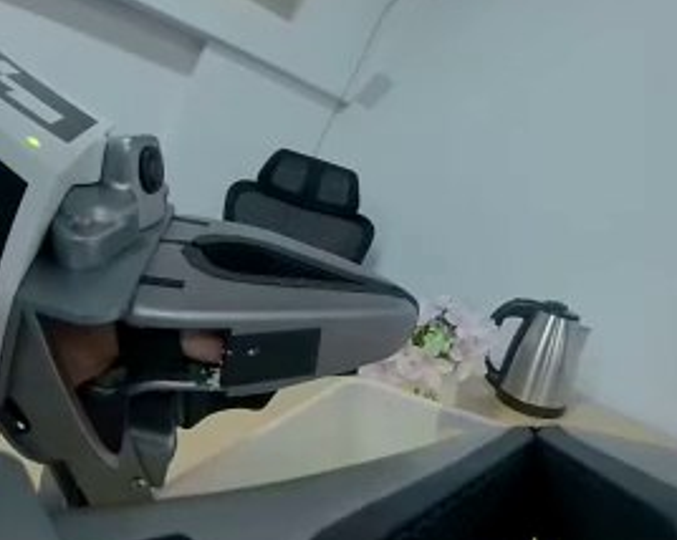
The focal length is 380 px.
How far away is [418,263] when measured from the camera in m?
1.38

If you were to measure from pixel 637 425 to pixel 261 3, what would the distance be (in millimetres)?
1988

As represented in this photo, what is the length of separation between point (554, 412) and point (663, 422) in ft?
1.02

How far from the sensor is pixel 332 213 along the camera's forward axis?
143.1cm

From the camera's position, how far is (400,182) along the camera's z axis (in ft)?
5.01

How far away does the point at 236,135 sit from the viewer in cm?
167.8

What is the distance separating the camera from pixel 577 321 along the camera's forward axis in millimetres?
631

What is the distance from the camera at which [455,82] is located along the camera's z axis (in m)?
1.34

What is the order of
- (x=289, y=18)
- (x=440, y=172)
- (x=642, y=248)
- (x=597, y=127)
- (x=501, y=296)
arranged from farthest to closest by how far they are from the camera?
(x=289, y=18), (x=440, y=172), (x=501, y=296), (x=597, y=127), (x=642, y=248)

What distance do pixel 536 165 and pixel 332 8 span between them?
4.108ft

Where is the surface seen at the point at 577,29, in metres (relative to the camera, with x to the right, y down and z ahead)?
(0.680, -0.794, 0.917)

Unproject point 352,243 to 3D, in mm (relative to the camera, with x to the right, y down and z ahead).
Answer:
(48, -96, 1456)

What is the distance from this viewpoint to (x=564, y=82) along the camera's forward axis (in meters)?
0.94

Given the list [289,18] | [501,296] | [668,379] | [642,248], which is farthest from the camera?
[289,18]

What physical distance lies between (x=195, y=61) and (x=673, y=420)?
2000mm

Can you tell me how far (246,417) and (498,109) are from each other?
1154mm

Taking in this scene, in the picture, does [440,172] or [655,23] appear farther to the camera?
[440,172]

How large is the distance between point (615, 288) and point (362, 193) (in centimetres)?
119.9

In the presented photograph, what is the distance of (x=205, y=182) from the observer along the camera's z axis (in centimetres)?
169.0

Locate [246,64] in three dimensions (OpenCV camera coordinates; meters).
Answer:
(-0.435, -0.829, 1.601)

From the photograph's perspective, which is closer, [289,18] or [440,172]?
[440,172]

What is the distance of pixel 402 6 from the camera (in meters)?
1.67

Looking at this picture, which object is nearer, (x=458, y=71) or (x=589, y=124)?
(x=589, y=124)
